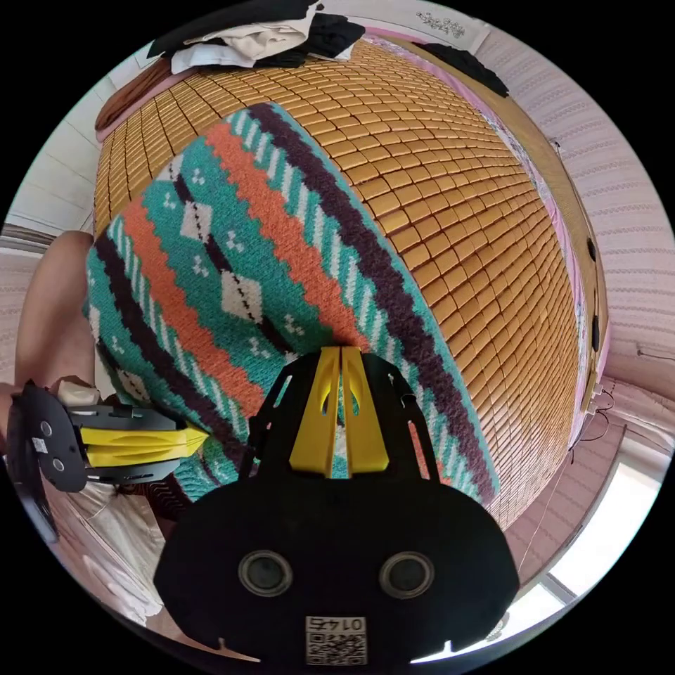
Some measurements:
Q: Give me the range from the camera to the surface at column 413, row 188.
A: About 17.6 cm from the camera.
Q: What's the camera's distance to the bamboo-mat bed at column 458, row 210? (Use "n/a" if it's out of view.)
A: It's about 19.0 cm away.
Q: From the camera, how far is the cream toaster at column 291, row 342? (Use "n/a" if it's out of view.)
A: n/a
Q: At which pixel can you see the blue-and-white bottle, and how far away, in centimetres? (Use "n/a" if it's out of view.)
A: n/a
